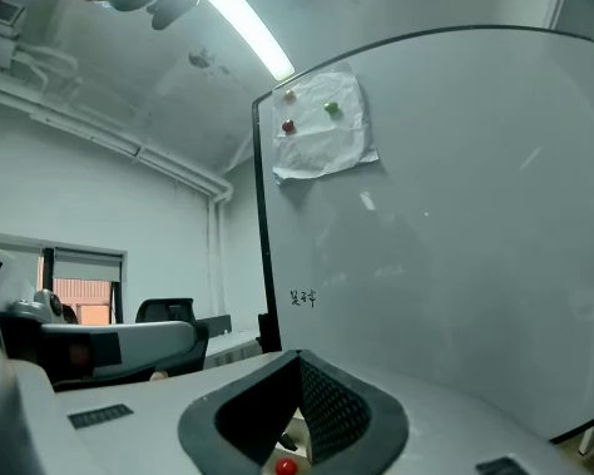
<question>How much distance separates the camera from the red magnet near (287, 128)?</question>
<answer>0.400 m</answer>
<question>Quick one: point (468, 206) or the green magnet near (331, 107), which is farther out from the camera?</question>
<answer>the green magnet near (331, 107)</answer>
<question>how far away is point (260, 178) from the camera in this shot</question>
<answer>0.415 m</answer>
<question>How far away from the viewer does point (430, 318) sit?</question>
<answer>0.214 m</answer>
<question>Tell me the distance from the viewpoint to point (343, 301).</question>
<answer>0.279 m</answer>
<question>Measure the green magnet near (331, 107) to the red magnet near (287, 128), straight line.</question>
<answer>0.105 m</answer>
